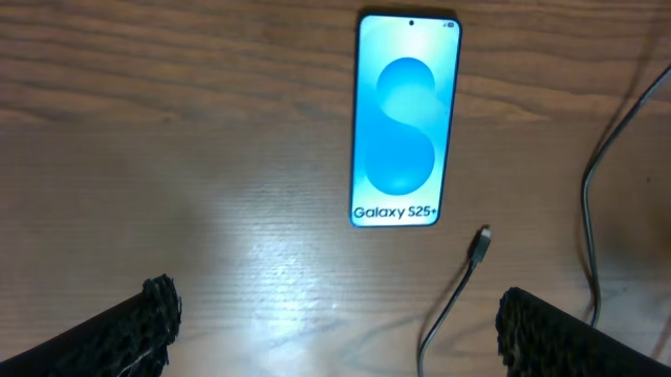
(1) How far away is the phone at (409,45) from the hand's fingertips? Give it in inches. Number only.
Solution: 7.9
